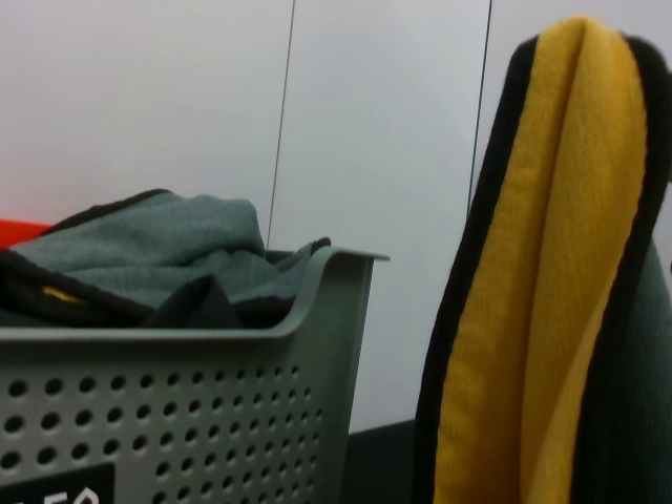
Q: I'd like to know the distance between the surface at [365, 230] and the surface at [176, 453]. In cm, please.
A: 51.0
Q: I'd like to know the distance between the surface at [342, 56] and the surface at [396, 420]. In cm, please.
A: 42.7
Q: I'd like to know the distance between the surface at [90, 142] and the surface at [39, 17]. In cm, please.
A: 8.7
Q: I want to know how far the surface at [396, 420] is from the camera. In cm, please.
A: 77.6
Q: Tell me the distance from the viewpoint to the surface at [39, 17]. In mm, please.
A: 433
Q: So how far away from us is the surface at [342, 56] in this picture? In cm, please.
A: 67.0
